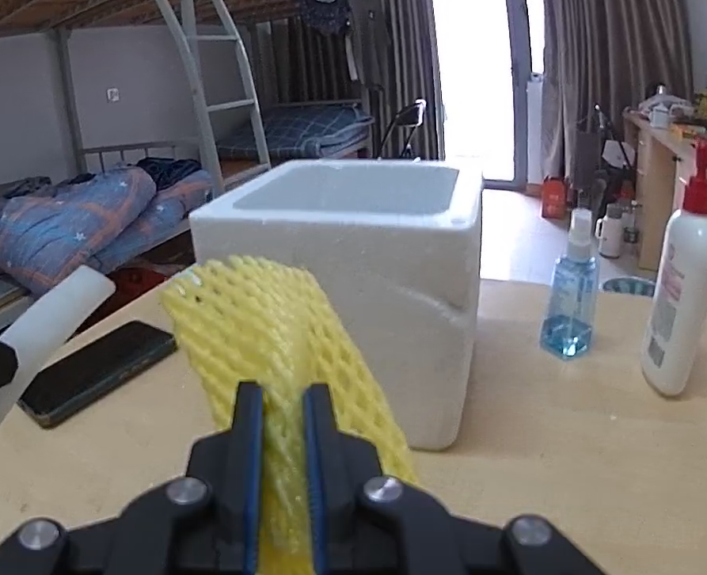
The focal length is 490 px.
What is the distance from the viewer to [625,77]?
110.95 inches

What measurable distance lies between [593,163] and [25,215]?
3.124 meters

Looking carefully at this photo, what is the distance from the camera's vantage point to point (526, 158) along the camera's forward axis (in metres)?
3.532

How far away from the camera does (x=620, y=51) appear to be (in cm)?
275.3

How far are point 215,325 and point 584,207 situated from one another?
11.142 ft

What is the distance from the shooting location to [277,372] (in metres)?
0.127

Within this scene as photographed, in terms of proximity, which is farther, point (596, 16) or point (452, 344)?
point (596, 16)

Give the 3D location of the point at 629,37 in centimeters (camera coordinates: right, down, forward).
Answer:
(201.8, -169.2, 268.3)

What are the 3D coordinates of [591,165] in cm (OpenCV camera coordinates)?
(159.6, -77.4, 287.7)

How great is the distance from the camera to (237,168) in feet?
8.100

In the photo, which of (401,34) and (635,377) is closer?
(635,377)

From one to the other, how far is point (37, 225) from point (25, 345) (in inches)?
52.94

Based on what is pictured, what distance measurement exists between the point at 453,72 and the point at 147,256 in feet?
8.793

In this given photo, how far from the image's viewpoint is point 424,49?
11.071ft

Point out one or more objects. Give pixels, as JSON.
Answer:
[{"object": "yellow foam net", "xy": [281, 342]}]

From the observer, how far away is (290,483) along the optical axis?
0.350 feet

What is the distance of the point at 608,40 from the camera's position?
2768mm

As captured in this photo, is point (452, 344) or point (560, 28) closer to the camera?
point (452, 344)
